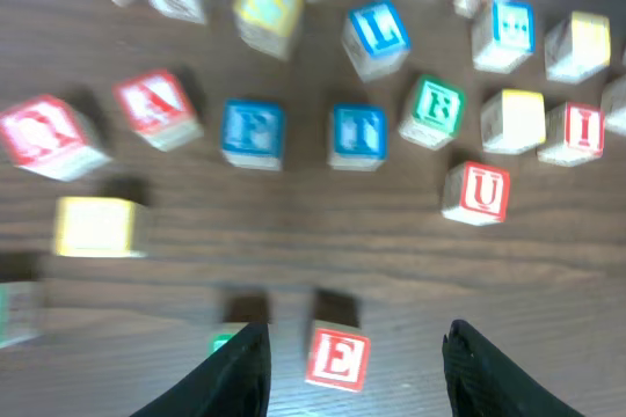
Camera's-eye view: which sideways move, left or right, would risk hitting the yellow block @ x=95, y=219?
left
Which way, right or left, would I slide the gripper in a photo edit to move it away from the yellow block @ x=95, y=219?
right
